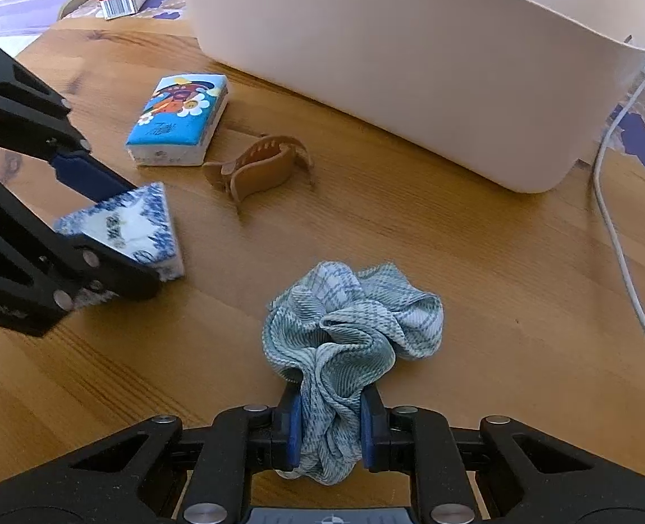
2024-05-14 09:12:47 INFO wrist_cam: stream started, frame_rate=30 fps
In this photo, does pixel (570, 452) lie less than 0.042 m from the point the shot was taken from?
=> No
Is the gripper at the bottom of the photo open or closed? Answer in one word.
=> Closed
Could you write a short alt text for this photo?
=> A black robot gripper pinches a checked fabric scrunchie on a wooden table, near a hair clip, two small patterned packs and a pale bin.
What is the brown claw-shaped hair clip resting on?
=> A wooden tabletop
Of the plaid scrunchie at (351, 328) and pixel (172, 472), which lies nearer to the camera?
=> Pixel (172, 472)
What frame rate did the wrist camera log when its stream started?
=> The log gives a frame rate of 30 fps.
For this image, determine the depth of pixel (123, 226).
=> Approximately 0.149 m
